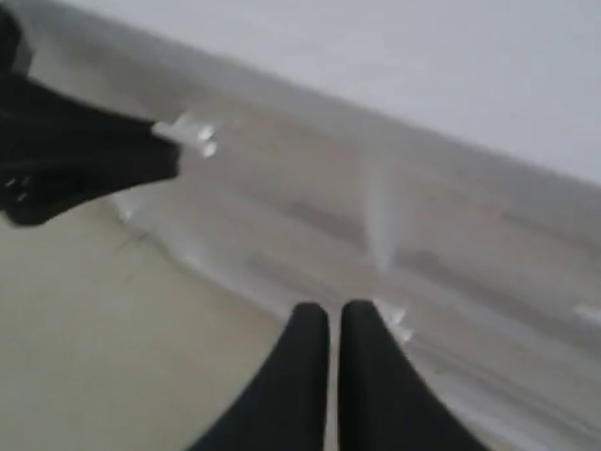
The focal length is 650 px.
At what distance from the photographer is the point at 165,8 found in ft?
0.75

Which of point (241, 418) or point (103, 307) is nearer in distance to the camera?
point (241, 418)

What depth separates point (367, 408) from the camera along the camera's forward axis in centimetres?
8.3

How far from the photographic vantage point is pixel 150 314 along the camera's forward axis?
1.389ft

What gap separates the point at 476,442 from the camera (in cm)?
7.4

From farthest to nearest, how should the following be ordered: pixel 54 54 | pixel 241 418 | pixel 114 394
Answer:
pixel 114 394 > pixel 54 54 > pixel 241 418

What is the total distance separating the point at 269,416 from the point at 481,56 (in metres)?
0.15

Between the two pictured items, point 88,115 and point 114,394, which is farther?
point 114,394

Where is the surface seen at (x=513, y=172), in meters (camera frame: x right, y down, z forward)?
(0.058, -0.015, 0.175)

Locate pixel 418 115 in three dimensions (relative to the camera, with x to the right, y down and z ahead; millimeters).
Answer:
(34, -32, 183)

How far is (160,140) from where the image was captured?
0.905 ft

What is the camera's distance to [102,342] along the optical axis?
1.360 ft

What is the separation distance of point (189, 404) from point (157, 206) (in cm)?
11.4

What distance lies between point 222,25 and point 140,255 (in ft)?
0.87

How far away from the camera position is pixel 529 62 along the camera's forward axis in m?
0.19

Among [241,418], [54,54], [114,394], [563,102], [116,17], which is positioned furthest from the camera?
[114,394]

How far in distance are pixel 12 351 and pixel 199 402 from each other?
0.13m

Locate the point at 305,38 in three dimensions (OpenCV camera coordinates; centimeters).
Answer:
(0.1, -6.1, 20.9)

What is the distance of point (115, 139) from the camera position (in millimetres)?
273

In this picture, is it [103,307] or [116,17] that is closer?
[116,17]

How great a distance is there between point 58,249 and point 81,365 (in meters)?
0.10

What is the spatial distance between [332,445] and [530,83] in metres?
0.13

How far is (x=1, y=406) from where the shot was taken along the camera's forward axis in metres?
0.40
